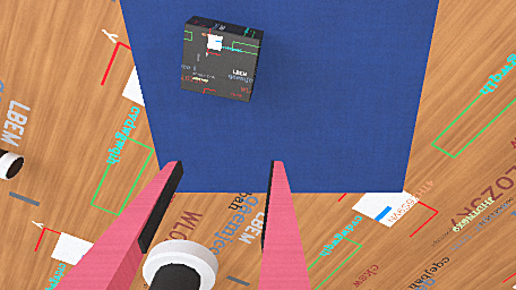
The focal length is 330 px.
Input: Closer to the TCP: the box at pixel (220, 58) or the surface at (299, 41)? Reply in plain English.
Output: Out of the box at pixel (220, 58) and the surface at (299, 41), the TCP is closer to the box at pixel (220, 58).
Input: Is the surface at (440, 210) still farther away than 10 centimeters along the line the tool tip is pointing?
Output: yes
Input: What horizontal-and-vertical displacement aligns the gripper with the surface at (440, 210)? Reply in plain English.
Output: For the TCP to aim directly at the surface at (440, 210), the required in-plane correction is 19.3 centimeters right and 21.3 centimeters down.
